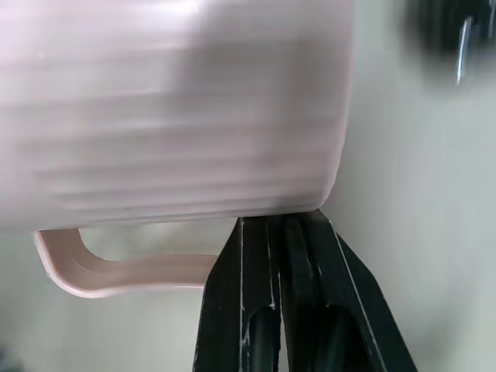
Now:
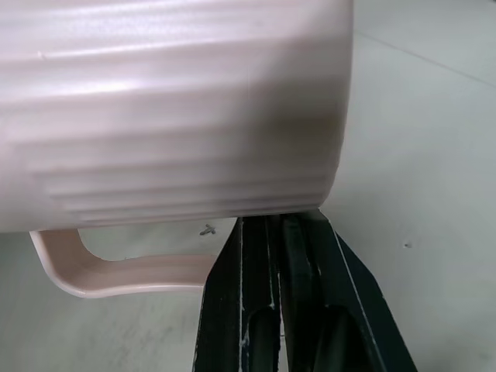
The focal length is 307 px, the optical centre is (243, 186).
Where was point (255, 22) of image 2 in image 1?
out of view
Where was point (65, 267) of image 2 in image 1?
on the gripper
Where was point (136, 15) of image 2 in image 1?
out of view
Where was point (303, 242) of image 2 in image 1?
on the gripper
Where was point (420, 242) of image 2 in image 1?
out of view
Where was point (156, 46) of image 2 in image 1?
out of view
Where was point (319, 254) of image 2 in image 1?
on the gripper
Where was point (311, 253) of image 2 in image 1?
on the gripper
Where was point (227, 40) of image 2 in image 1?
out of view
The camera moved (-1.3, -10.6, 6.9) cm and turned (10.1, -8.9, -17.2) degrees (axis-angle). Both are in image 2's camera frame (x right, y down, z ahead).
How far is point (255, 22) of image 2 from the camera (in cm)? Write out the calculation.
In image 1: out of view, so can't triangulate
Depth ~ 4.9 cm
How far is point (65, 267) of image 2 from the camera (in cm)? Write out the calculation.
In image 1: it moves with the camera, so can't triangulate
Depth ~ 8.9 cm
